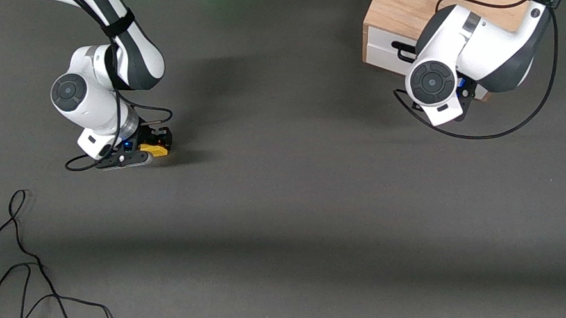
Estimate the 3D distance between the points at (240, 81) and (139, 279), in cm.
54.4
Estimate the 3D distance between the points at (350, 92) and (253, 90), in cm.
26.5
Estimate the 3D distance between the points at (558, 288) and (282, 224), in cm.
64.7
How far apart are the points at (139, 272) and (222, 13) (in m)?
0.723
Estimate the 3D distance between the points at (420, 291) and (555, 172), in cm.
43.9
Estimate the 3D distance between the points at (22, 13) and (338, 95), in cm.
99.5
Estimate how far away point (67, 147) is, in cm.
110.6
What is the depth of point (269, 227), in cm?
101.6
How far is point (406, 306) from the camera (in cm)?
94.1
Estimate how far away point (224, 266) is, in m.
0.989
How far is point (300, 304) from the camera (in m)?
0.953
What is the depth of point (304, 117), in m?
1.109
